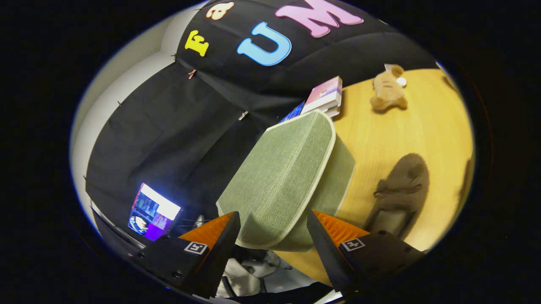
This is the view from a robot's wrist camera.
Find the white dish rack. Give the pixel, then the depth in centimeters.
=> I can't tell, because I don't see any white dish rack.
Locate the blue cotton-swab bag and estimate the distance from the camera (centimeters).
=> I don't see a blue cotton-swab bag.
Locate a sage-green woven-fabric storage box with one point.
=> x=333, y=177
